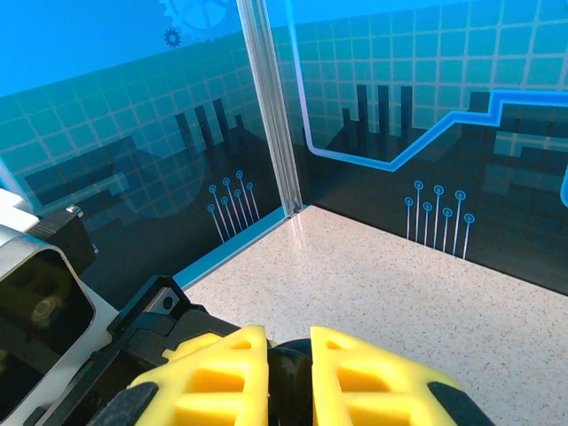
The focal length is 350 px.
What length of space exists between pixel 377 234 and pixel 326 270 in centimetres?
14.6

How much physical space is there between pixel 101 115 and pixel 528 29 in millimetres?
618

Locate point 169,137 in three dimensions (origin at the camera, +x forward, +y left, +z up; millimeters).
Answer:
(659, 219, 151)

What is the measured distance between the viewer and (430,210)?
626mm

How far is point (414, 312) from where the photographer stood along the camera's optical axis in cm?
54.1

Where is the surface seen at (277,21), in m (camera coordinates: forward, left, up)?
(0.682, 0.016, 0.385)

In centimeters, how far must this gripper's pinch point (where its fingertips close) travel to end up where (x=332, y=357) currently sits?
2.3

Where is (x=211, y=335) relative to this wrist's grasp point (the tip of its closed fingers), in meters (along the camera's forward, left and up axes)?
(0.039, 0.030, -0.011)

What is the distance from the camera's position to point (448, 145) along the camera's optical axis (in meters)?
0.546

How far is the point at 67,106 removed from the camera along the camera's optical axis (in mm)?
536

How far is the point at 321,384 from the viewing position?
63 millimetres

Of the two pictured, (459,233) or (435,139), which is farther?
(459,233)

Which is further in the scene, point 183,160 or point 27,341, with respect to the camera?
point 183,160

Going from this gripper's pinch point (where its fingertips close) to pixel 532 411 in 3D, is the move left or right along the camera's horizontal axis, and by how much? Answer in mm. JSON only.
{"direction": "right", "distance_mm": 282}

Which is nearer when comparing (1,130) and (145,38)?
(1,130)

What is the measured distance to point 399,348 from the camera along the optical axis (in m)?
0.500

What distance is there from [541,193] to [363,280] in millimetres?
298

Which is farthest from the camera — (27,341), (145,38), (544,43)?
(145,38)

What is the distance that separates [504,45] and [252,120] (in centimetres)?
48.9

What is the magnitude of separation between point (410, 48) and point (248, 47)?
1.112 feet

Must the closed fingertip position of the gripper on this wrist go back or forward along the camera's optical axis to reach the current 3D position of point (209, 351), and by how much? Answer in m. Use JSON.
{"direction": "back", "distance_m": 0.017}

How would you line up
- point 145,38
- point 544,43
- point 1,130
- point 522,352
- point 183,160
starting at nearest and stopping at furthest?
point 544,43 < point 522,352 < point 1,130 < point 145,38 < point 183,160

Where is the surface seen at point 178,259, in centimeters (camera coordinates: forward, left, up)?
(74.9, 22.9, -9.3)

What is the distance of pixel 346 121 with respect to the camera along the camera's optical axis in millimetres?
674

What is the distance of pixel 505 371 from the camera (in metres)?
0.438

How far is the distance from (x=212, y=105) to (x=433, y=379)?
0.707m

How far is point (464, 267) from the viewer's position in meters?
0.601
